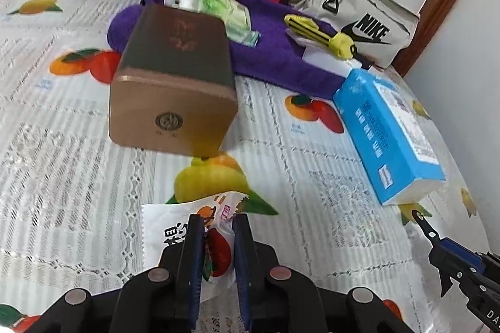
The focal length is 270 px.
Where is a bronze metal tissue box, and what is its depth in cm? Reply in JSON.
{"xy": [173, 100], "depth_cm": 15.9}
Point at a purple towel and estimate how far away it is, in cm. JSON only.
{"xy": [275, 60], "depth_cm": 27.4}
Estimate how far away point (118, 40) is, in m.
0.238
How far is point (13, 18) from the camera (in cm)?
24.0
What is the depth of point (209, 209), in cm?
13.3
